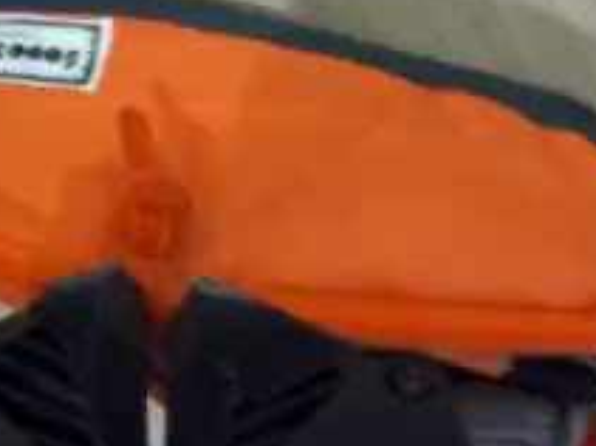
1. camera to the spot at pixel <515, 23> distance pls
28.7 cm
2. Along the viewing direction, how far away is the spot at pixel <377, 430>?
13.1 cm
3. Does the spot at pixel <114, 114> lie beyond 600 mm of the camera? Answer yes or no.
no
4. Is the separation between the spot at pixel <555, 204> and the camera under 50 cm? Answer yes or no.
yes
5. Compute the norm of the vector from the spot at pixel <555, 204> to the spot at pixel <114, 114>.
10.2 cm
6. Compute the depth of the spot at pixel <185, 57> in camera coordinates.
24.8 cm
